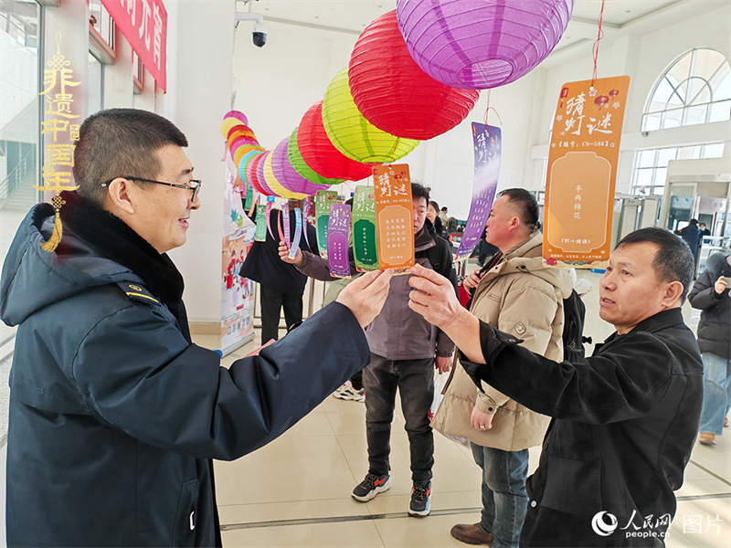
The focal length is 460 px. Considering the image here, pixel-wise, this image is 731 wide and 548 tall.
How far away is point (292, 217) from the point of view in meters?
3.53

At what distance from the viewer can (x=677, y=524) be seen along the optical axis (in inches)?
100

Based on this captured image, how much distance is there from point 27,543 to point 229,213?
390 cm

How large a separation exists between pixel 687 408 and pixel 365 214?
120 cm

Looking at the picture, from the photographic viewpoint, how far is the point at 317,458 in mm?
2980

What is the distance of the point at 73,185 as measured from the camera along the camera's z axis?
97cm

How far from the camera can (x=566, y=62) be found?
1602 centimetres

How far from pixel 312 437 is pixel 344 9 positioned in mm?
12166

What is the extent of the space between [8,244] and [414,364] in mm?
1837

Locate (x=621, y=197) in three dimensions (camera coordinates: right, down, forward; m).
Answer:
(6.37, -1.90, 11.38)

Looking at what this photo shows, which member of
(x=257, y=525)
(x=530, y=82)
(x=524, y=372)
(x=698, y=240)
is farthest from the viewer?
(x=530, y=82)

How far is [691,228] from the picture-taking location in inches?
366

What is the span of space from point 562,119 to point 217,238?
4.80 metres

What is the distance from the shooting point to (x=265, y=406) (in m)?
0.84

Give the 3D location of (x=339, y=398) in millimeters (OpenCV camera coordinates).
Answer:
(-225, 1076, 3951)

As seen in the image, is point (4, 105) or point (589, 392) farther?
point (4, 105)

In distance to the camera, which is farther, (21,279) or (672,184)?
(672,184)

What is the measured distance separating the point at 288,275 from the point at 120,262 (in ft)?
9.82

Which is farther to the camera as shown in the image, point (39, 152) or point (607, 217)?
point (39, 152)

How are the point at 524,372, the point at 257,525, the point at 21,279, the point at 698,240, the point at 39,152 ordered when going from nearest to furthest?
the point at 21,279, the point at 524,372, the point at 39,152, the point at 257,525, the point at 698,240

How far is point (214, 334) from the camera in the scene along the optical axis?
17.7ft

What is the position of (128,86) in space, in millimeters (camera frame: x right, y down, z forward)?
(-1712, -1356, 3309)

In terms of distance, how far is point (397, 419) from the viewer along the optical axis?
3.66 metres
